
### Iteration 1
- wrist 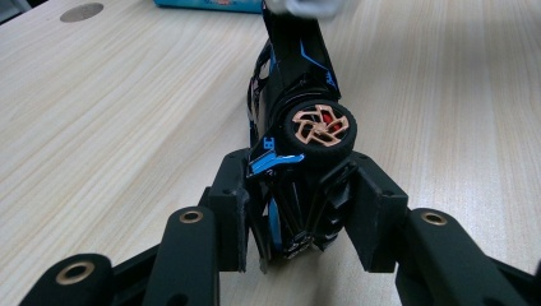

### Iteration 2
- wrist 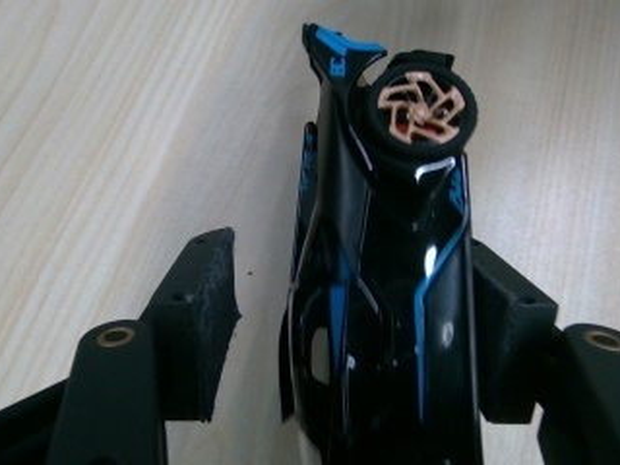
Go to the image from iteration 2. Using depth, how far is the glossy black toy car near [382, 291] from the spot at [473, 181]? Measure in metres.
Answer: 0.093 m.
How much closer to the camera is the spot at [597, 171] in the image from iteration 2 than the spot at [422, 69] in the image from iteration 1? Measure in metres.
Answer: 0.054 m.
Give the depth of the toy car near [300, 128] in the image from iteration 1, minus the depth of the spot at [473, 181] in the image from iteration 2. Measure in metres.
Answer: -0.069 m.
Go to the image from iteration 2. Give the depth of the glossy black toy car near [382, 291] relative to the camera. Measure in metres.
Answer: 0.070 m.
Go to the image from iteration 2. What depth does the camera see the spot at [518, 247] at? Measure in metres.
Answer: 0.139 m.
